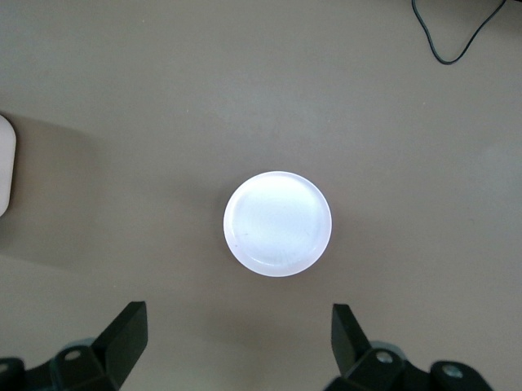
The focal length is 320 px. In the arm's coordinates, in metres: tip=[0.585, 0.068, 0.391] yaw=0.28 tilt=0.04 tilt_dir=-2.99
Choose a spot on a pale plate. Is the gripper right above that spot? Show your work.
Pale plate: at (278, 223)
Spot straight below the gripper: (262, 206)
Error right in the image ≈ 0.028 m
Error up in the image ≈ -0.031 m
Image right, in the arm's axes = (cos(yaw), sin(yaw)) = (cos(0.28), sin(0.28)) = (0.961, 0.276)
Image up, in the arm's axes = (-sin(yaw), cos(yaw)) = (-0.276, 0.961)
Move = error right × image right + error up × image up = 0.028 × (0.961, 0.276) + (-0.031) × (-0.276, 0.961) = (0.035, -0.022) m
New position = tip + move = (0.585, 0.068) + (0.035, -0.022) = (0.620, 0.046) m
Distance to move = √(0.035² + (-0.022)²) = 0.041 m
Lined up (within 0.02 m)? 0.041 ≥ 0.02, so no
